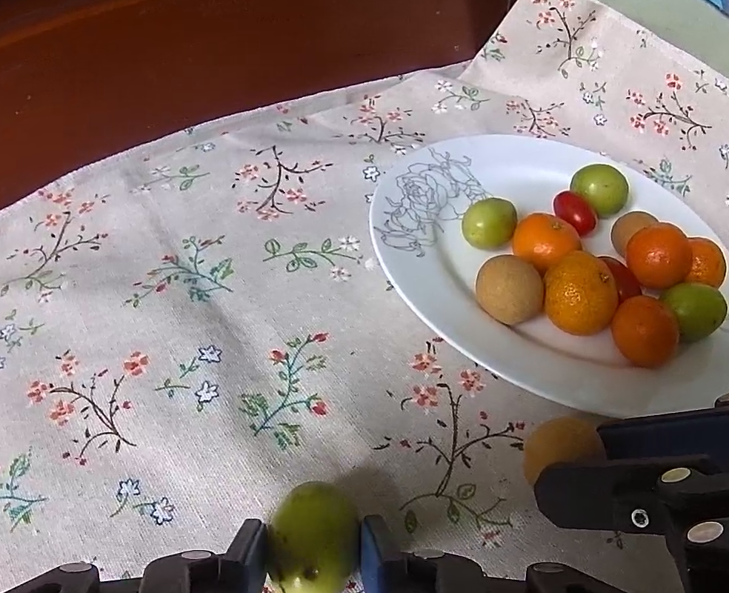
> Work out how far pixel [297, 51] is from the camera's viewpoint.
From the lens, pixel [297, 51] is about 32.7 centimetres away.
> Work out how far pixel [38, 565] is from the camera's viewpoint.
From the lens, pixel [38, 565] is about 14.7 centimetres away.
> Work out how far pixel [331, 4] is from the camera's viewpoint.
From the lens, pixel [331, 4] is about 31.5 centimetres away.
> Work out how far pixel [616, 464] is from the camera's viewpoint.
From the lens, pixel [616, 464] is about 12.3 centimetres away.
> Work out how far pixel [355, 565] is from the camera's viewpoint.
From the lens, pixel [355, 565] is about 13.5 centimetres away.
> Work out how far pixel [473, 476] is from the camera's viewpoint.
From the lens, pixel [473, 476] is about 18.3 centimetres away.
